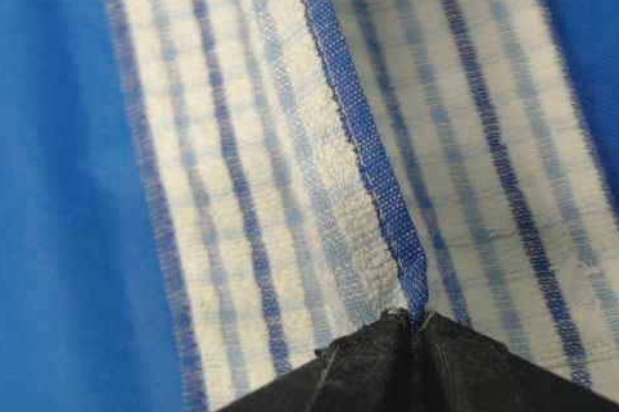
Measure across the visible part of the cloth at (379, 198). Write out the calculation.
Actual size ≈ 13.9 cm
Endpoints: (149, 200), (607, 197)
Size in the image = √((607 - 149)² + (200 - 197)²) = 458 px
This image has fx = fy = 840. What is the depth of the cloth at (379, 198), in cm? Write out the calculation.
Depth = focal length · actual size / size in the image = 840 · 13.9 / 458 = 25.5 cm
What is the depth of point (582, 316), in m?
0.235
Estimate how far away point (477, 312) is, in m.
0.239
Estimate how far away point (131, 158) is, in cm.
26.4
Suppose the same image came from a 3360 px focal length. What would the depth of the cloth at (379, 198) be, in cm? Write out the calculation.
Depth = focal length · actual size / size in the image = 3360 · 13.9 / 458 = 102.0 cm
